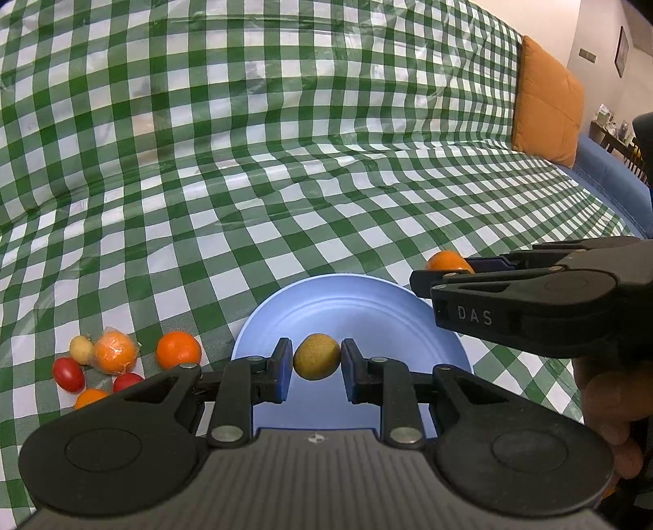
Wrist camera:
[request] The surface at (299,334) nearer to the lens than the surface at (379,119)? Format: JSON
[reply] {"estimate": true}
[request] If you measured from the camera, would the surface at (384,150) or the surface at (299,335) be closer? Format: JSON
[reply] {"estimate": "surface at (299,335)"}
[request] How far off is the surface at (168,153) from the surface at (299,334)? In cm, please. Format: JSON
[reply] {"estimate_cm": 35.2}
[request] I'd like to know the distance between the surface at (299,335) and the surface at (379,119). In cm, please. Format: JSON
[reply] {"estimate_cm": 49.1}
